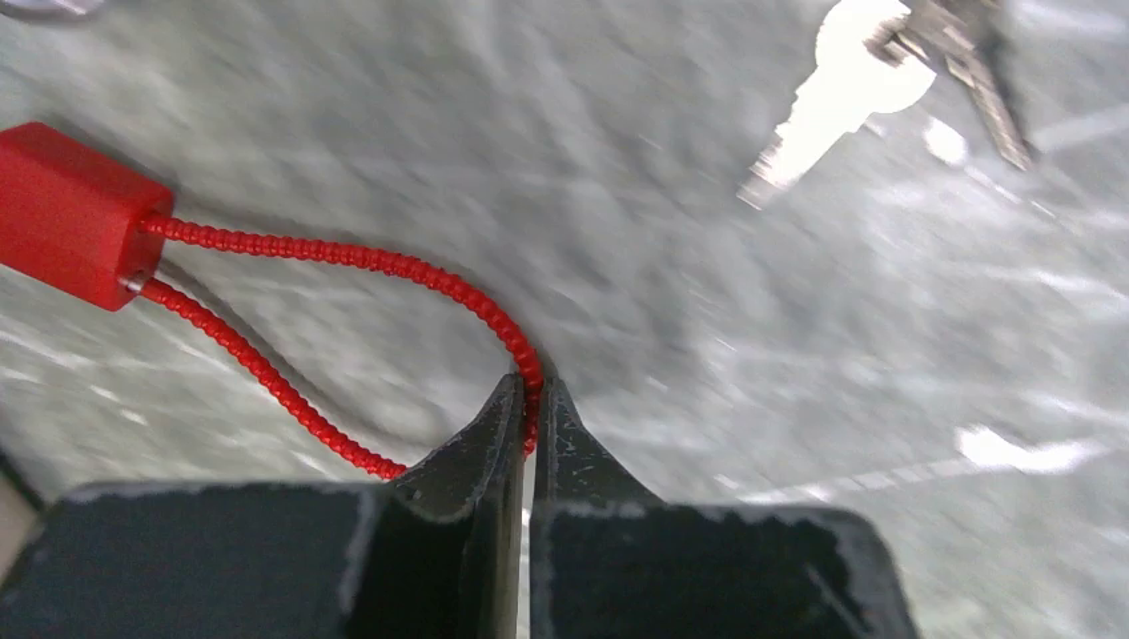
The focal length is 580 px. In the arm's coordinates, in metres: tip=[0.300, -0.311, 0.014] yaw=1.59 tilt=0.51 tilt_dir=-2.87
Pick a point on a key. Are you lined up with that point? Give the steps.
Key: at (860, 85)
Going straight down, the gripper lands at: (542, 383)
Error right in the picture ≈ 0.065 m
Error up in the picture ≈ 0.074 m
Picture right, in the arm's axes = (cos(yaw), sin(yaw)) = (cos(1.59), sin(1.59)) = (-0.019, 1.000)
Picture up, in the arm's axes = (-sin(yaw), cos(yaw)) = (-1.000, -0.019)
Move = error right × picture right + error up × picture up = 0.065 × (-0.019, 1.000) + 0.074 × (-1.000, -0.019) = (-0.075, 0.064) m
Target = tip + move = (0.300, -0.311) + (-0.075, 0.064) = (0.225, -0.247) m
Length of the move = √((-0.075)² + 0.064²) = 0.099 m
Lined up (within 0.02 m)? 0.099 ≥ 0.02, so no
